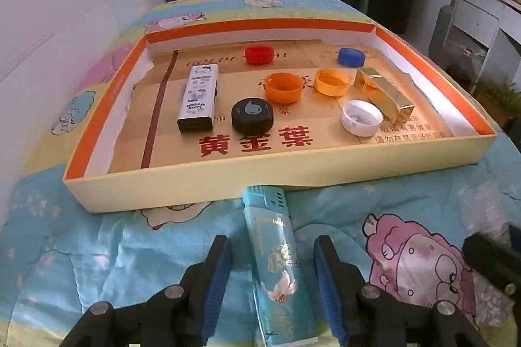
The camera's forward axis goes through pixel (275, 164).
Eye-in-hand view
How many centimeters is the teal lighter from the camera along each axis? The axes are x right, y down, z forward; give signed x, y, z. (0.3, 5.0, 10.1)
